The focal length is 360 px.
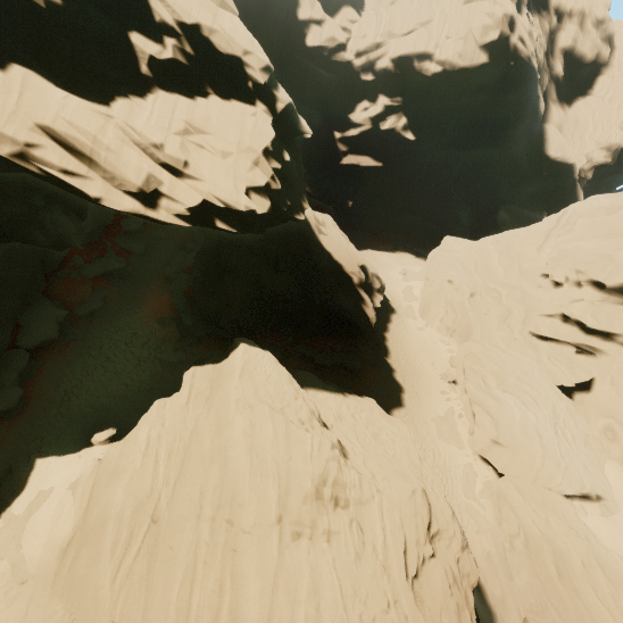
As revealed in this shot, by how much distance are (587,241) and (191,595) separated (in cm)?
3929

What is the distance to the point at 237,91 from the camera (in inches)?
727

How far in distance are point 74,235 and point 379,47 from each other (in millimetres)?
52647

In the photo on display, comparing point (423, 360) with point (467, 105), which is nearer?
point (423, 360)

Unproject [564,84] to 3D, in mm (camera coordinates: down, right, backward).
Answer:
(-48896, 54622, -78714)

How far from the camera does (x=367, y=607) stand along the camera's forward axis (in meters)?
12.8

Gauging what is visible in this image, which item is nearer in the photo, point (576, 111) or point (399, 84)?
point (399, 84)

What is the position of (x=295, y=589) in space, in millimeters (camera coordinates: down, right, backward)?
(9455, -562, -12211)

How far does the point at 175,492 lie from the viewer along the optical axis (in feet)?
46.0

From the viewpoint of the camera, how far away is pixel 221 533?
42.2ft

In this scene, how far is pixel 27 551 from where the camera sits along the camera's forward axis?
46.5ft

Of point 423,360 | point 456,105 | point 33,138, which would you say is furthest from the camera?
point 456,105

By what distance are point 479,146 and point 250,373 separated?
64.6 metres

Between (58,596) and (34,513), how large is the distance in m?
3.49

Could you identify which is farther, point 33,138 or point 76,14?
point 76,14

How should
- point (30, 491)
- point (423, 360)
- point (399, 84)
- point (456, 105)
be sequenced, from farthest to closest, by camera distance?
point (456, 105) > point (399, 84) > point (423, 360) > point (30, 491)

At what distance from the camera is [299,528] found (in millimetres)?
13312

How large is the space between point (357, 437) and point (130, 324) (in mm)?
19143

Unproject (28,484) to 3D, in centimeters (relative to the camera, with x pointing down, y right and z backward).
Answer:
(784, -1275, -1645)

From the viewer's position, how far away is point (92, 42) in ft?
48.9

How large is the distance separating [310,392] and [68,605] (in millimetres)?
13496

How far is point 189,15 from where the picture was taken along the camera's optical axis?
16605 millimetres

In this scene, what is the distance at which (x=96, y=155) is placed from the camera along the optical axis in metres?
13.9
